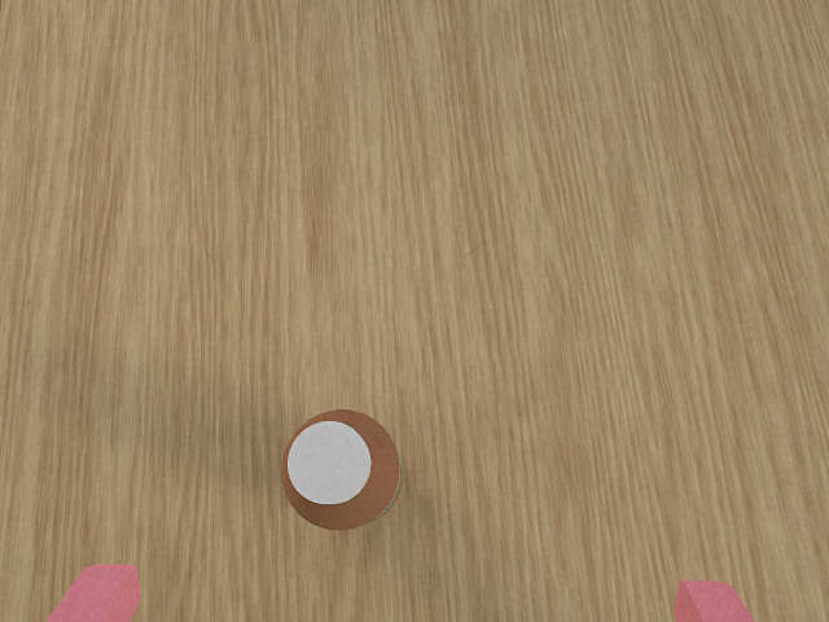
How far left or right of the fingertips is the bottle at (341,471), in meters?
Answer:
left: 0.027 meters
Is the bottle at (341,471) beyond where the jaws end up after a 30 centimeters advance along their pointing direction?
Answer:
no
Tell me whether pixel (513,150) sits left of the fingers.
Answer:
no
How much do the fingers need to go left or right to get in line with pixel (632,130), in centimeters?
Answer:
right: 14.4 centimeters
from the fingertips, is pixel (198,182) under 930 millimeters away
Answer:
yes
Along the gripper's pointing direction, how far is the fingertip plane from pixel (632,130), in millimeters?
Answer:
around 379 millimeters
